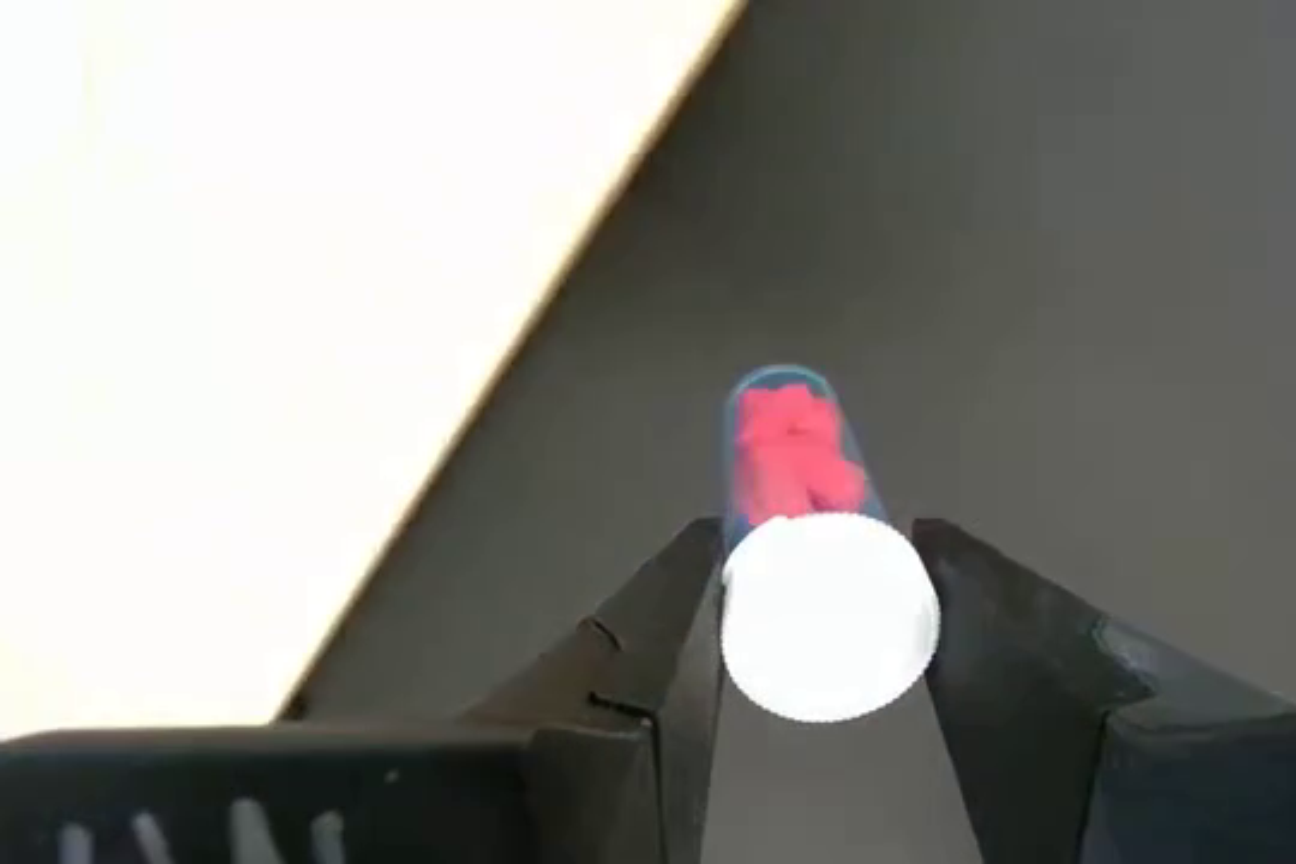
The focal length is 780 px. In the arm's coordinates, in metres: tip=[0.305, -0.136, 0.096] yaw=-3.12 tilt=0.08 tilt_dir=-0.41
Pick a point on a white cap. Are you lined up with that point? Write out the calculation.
White cap: pixel (829, 625)
Where the gripper would land: (836, 566)
Error right in the image: about -0.001 m
Error up in the image: about 0.004 m
Image right, in the arm's axes = (cos(yaw), sin(yaw)) = (cos(-3.12), sin(-3.12)) = (-1.000, -0.022)
Image up, in the arm's axes = (-sin(yaw), cos(yaw)) = (0.022, -1.000)
Move = error right * image right + error up * image up = -0.001 * (-1.000, -0.022) + 0.004 * (0.022, -1.000) = (0.001, -0.004) m
Goal = tip + move = (0.305, -0.136) + (0.001, -0.004) = (0.306, -0.140) m
Length of the move = sqrt(0.001^2 + (-0.004)^2) = 0.004 m
Lined up (within 0.02 m)? 0.004 < 0.02, so yes
